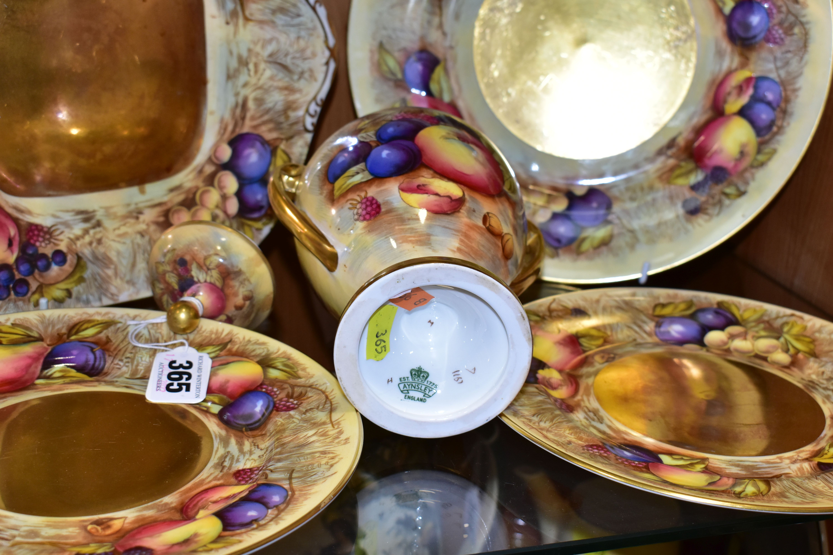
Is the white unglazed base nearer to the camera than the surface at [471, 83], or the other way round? white unglazed base
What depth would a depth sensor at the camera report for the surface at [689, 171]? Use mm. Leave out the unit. 544
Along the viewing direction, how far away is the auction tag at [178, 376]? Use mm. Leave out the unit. 442
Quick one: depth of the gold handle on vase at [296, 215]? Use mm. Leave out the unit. 425
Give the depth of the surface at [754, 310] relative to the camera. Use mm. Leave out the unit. 511
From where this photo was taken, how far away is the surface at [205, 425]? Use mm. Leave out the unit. 423
